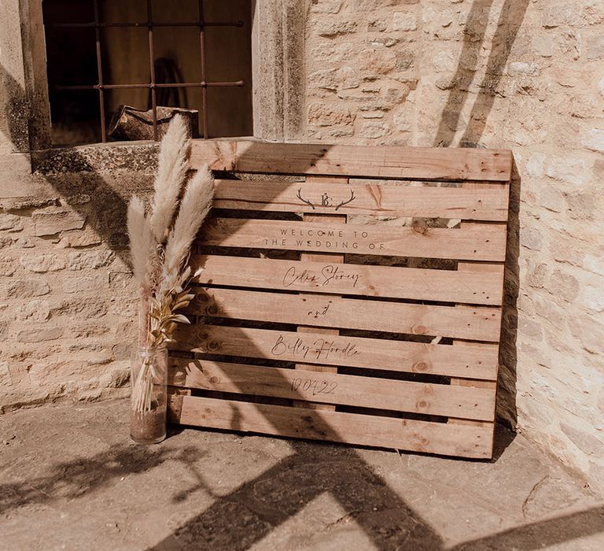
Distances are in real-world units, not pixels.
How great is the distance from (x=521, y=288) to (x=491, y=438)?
0.75 metres

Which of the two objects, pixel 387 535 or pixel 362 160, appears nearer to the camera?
pixel 387 535

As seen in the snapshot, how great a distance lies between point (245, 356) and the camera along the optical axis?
12.7 feet

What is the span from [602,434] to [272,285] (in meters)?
1.67

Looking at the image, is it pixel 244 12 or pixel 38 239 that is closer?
pixel 38 239

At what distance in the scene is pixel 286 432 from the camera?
3812mm

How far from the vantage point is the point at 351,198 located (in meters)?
3.71

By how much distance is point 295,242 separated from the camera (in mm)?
3766

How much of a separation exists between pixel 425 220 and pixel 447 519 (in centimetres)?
170

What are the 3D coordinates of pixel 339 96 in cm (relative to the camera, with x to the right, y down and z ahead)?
(21, -99, 418)

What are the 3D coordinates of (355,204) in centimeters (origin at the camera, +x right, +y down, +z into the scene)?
(26, -35, 371)

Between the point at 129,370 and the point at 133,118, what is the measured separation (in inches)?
56.8

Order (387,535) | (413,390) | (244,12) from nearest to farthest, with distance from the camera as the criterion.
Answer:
1. (387,535)
2. (413,390)
3. (244,12)

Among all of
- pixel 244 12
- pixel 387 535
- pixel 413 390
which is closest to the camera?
pixel 387 535

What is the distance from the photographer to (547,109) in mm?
3436

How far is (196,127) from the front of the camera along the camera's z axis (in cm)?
462

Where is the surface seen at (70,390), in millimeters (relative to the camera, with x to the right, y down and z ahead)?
(-1284, 634, 4180)

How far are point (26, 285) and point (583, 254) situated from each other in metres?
2.78

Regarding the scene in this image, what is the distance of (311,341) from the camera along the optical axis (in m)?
3.78

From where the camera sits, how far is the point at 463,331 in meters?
3.59

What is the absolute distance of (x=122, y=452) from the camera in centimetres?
371

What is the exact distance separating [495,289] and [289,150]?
1.22 m
